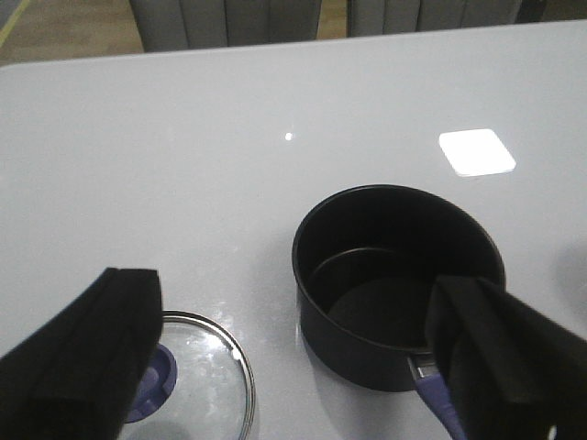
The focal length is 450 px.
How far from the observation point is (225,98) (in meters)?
0.694

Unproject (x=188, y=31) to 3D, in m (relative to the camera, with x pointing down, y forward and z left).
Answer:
(-0.444, 1.194, 0.280)

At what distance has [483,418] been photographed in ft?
0.259

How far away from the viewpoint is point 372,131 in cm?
63.5

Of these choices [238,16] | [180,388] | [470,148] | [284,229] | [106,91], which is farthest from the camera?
[238,16]

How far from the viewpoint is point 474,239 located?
385 mm

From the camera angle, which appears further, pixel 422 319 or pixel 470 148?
pixel 470 148

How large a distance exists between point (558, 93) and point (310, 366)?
595 millimetres

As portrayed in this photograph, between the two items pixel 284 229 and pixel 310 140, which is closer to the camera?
pixel 284 229

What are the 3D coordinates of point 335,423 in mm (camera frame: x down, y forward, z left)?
(176, 357, -32)

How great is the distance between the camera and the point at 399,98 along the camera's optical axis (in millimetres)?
694

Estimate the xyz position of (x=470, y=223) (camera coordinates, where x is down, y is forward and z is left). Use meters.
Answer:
(0.020, 0.386, -0.150)

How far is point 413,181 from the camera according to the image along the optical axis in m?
0.560

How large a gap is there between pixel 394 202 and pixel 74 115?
49.1 centimetres

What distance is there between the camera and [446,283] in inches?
3.96

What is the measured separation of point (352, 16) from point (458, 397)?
1.168 m

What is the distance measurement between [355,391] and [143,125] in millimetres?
461

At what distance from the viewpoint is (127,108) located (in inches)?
26.45

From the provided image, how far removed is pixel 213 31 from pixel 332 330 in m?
1.079

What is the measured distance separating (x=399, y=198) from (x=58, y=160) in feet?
1.439

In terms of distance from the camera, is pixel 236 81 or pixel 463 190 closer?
pixel 463 190

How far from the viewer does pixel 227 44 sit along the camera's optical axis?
126.5 cm

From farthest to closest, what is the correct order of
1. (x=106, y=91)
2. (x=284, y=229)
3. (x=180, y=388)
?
(x=106, y=91) → (x=284, y=229) → (x=180, y=388)
